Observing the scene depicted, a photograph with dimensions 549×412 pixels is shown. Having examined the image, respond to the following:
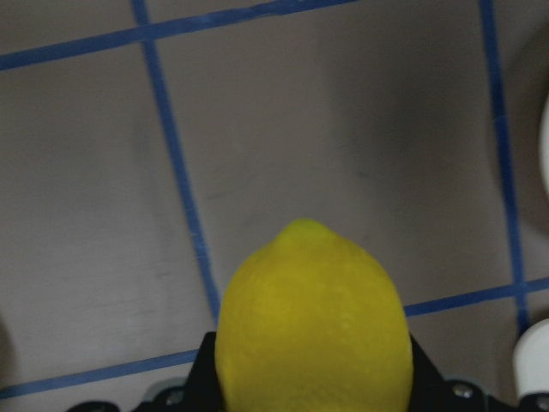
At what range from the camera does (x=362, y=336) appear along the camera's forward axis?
4.54 inches

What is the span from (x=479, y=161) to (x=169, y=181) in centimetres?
23.0

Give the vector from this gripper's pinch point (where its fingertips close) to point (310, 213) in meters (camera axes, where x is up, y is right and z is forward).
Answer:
(0.052, 0.014, 0.139)

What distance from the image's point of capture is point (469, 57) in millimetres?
284

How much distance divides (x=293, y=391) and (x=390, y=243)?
0.690 ft

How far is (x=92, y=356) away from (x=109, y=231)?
4.05 inches

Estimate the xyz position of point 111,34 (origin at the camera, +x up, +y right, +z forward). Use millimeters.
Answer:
(117, -112, 271)

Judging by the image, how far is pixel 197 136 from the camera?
0.29m

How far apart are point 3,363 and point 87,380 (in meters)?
0.07

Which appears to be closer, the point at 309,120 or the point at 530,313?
the point at 309,120

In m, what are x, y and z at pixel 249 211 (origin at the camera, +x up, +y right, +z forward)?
(-0.004, -0.020, 0.297)

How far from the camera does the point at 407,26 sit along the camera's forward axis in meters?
0.28

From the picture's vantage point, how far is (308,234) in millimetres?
141

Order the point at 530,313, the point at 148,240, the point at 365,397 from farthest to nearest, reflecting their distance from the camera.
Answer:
the point at 530,313 > the point at 148,240 > the point at 365,397

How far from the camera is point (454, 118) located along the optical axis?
11.46 inches

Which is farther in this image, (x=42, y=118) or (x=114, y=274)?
(x=114, y=274)

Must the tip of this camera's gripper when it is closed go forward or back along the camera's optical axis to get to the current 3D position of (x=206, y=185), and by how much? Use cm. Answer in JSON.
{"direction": "forward", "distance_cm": 13.2}

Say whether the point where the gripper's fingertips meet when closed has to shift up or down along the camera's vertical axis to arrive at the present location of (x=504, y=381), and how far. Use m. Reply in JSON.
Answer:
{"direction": "down", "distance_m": 0.089}

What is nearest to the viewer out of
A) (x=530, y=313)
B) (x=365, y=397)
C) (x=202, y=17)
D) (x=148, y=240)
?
(x=365, y=397)

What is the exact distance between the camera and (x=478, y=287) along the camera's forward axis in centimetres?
31.6

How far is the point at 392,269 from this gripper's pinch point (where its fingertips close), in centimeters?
16.9

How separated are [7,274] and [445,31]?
36.5cm

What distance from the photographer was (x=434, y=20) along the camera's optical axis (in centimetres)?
27.8

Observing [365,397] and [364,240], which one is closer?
[365,397]

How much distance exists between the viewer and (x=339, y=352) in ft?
0.37

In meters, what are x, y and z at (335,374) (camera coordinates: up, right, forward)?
(-0.048, 0.017, 0.113)

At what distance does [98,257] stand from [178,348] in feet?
0.31
